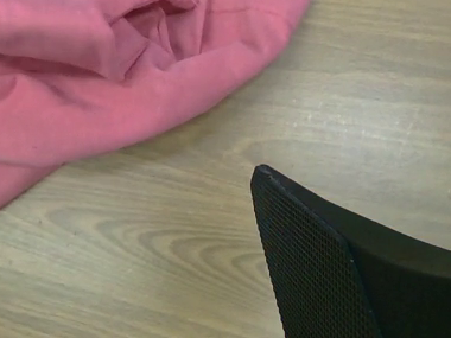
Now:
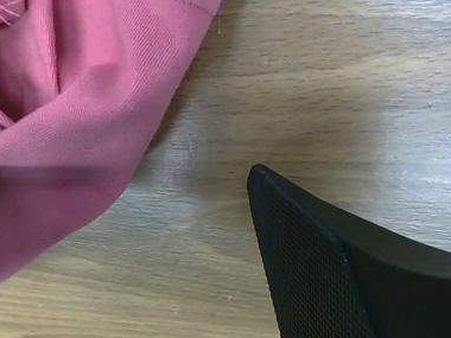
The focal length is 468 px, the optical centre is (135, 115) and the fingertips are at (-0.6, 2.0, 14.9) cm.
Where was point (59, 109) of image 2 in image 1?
[212, 56]
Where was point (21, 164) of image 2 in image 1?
[188, 76]
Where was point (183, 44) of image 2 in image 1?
[284, 38]
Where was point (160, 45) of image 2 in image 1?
[273, 36]
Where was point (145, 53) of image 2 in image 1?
[265, 39]
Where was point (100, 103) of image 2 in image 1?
[235, 57]
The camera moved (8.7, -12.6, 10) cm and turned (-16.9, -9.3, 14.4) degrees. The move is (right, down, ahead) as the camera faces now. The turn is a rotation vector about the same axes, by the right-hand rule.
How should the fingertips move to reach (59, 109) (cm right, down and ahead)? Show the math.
Same point in image 1: (212, 56)
Lens distortion: small
With the camera's turn undone = (212, 56) rotated by (16.9, 9.3, -14.4) degrees = (265, -130)
Shift in y = -130 - 109 = -239 px
Pixels from centre = -130 - 115 = -245 px
Depth = (focal length * move down - pixels from centre * move ahead) / shift = (468 * (-12.6) - (-245) * 10) / (-239) = (-5896.8 - (-2450)) / (-239) = -3446.8 / (-239) = 14.4 cm
Right of the camera = (x - centre x) * depth / focal length = (59 - 135) * 14.4 / 468 = -2.3 cm
Down from the camera = (y - centre y) * depth / focal length = (109 - 115) * 14.4 / 468 = -0.2 cm
From the fingertips = (right, down, depth) - fingertips = (-2.3, -0.2, 14.4) - (-0.6, 2.0, 14.9) = (-1.7, -2.2, -0.5) cm
Between the fingers? maybe
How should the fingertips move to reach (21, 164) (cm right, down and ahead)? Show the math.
Same point in image 1: (188, 76)
Lens distortion: small
With the camera's turn undone = (188, 76) rotated by (16.9, 9.3, -14.4) degrees = (243, -97)
Shift in y = -97 - 164 = -261 px
Pixels from centre = -97 - 115 = -212 px
Depth = (focal length * move down - pixels from centre * move ahead) / shift = (468 * (-12.6) - (-212) * 10) / (-261) = (-5896.8 - (-2120)) / (-261) = -3776.8 / (-261) = 14.5 cm
Right of the camera = (x - centre x) * depth / focal length = (21 - 135) * 14.5 / 468 = -3.5 cm
Down from the camera = (y - centre y) * depth / focal length = (164 - 115) * 14.5 / 468 = 1.5 cm
From the fingertips = (right, down, depth) - fingertips = (-3.5, 1.5, 14.5) - (-0.6, 2.0, 14.9) = (-2.9, -0.5, -0.4) cm
Between the fingers? maybe
